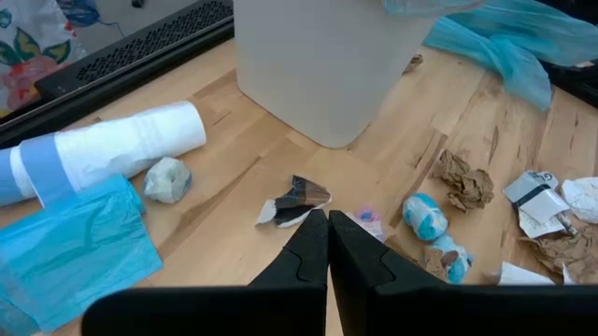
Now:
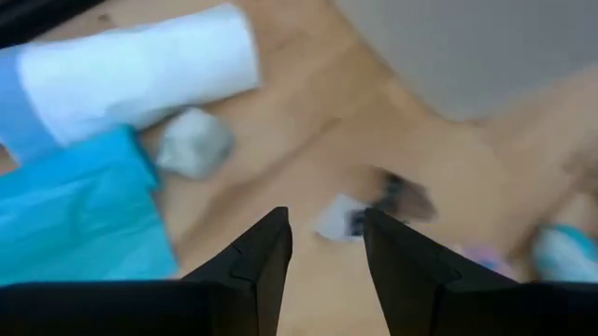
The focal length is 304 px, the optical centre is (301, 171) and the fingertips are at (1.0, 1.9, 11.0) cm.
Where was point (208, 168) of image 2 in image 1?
[178, 194]
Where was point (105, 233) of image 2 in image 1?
[109, 242]
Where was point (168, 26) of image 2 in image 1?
[148, 112]
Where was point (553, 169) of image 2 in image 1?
[405, 166]
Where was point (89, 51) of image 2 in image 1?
[98, 130]
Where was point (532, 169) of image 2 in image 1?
[391, 167]
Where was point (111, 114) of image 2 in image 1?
[111, 166]
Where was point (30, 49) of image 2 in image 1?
[61, 133]
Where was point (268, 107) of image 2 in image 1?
[213, 156]
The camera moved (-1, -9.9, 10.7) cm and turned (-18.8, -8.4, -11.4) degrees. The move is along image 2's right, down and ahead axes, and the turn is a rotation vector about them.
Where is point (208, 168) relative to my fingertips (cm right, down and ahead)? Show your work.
Match in image 1: (178, 194)
Lens distortion: small
With the camera's turn undone = (178, 194) rotated by (18.8, 8.4, 11.4) degrees = (231, 74)
Parallax in y = 74 − 168 = -94 px
Pixels from centre = 74 − 171 = -97 px
Depth = (focal length × move down − pixels from centre × move ahead) / parallax = (304 × (-9.9) − (-97) × 10.7) / (-94) = (-3009.6 − (-1037.9)) / (-94) = -1971.7 / (-94) = 21.0 cm
Right of the camera = (x − centre x) × depth / focal length = (208 − 301) × 21.0 / 304 = -6.4 cm
Down from the camera = (y − centre y) × depth / focal length = (168 − 171) × 21.0 / 304 = -0.2 cm
Offset = (right, down, depth) − fingertips = (-6.4, -0.2, 21.0) − (1.0, 1.9, 11.0) = (-7.4, -2.1, 10.0) cm
If I closed now, would that point be between the fingertips? no
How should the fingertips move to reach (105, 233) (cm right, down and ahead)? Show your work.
Match in image 1: (109, 242)
Lens distortion: small
With the camera's turn undone = (109, 242) rotated by (18.8, 8.4, 11.4) degrees = (167, 108)
Parallax in y = 108 − 233 = -125 px
Pixels from centre = 108 − 171 = -63 px
Depth = (focal length × move down − pixels from centre × move ahead) / parallax = (304 × (-9.9) − (-63) × 10.7) / (-125) = (-3009.6 − (-674.1)) / (-125) = -2335.5 / (-125) = 18.7 cm
Right of the camera ≈ -12.3 cm
Down from the camera ≈ 3.9 cm
Offset = (right, down, depth) − fingertips = (-12.3, 3.9, 18.7) − (1.0, 1.9, 11.0) = (-13.3, 2.0, 7.7) cm
If I closed now, would that point be between the fingertips? no
